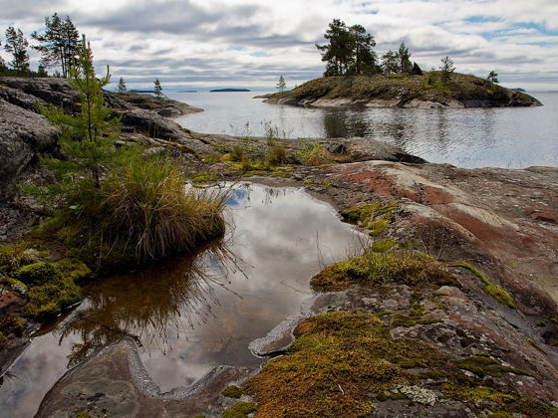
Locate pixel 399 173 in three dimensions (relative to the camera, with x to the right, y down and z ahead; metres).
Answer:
(3.14, -0.93, 9.90)

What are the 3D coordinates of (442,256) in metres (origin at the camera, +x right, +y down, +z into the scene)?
(2.65, 0.77, 6.13)

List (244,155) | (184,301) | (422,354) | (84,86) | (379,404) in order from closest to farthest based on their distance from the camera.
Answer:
(379,404) → (422,354) → (184,301) → (84,86) → (244,155)

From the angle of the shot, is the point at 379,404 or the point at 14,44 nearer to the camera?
the point at 379,404

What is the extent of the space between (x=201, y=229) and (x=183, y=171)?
1.91 meters

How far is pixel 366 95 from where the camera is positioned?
7131 centimetres

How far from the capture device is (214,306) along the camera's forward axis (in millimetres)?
4776

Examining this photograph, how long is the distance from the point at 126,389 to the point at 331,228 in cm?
504

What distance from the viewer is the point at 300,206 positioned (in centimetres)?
882

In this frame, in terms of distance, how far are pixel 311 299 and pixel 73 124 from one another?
15.4 ft

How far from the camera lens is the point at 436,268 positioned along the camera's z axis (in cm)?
513

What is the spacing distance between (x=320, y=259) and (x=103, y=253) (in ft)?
11.2

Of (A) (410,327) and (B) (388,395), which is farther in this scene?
(A) (410,327)

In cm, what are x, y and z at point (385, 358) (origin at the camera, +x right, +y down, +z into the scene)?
(94, 133, 336)

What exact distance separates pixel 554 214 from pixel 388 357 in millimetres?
7800

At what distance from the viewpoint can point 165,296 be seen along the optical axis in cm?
501

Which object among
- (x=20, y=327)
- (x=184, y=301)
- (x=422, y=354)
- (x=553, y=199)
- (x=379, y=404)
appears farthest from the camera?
(x=553, y=199)

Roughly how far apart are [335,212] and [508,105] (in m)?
71.9

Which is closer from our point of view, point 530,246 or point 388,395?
point 388,395

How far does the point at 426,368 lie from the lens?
10.5ft

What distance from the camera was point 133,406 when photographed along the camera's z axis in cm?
307

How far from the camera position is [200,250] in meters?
6.53

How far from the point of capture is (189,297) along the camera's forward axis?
4.99 m
